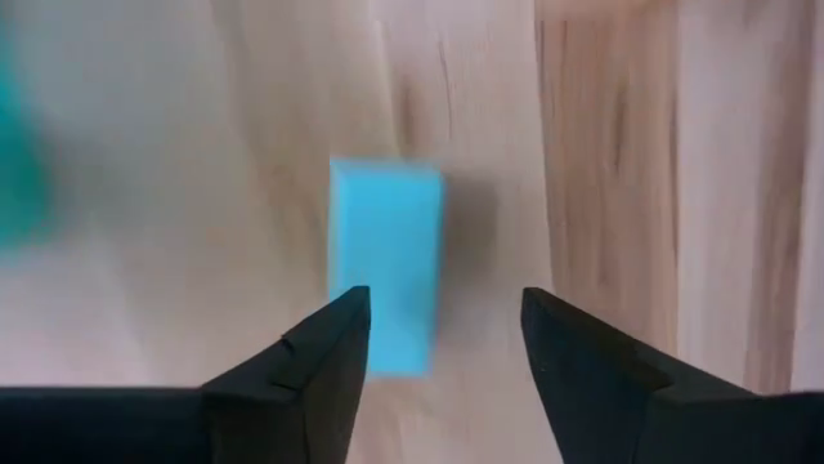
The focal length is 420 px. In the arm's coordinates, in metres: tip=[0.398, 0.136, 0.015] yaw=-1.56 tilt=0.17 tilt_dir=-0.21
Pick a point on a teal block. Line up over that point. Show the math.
Teal block: at (384, 281)
Spot straight below the gripper: (442, 278)
Gap right in the image ≈ -0.019 m
Gap up in the image ≈ 0.005 m
Image right, in the arm's axes = (cos(yaw), sin(yaw)) = (cos(-1.56), sin(-1.56)) = (0.011, -1.000)
Image up, in the arm's axes = (-sin(yaw), cos(yaw)) = (1.000, 0.011)
Move = gap right × image right + gap up × image up = -0.019 × (0.011, -1.000) + 0.005 × (1.000, 0.011) = (0.005, 0.019) m
New position = tip + move = (0.398, 0.136) + (0.005, 0.019) = (0.403, 0.155) m
Distance to move = √(0.005² + 0.019²) = 0.01965 m
Already lined up (within 0.02 m)? 0.01965 < 0.02, so yes
